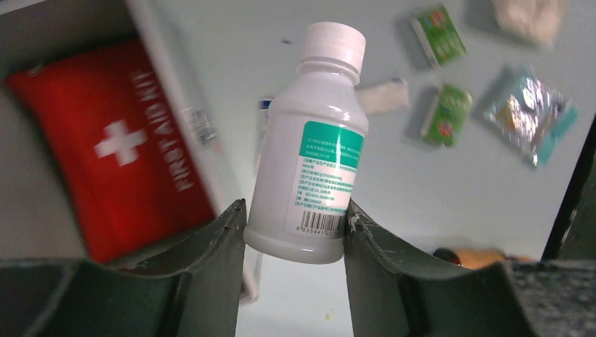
The white bottle has a width of 3.9 cm.
The maximum extent of the white bottle is roughly 9.7 cm.
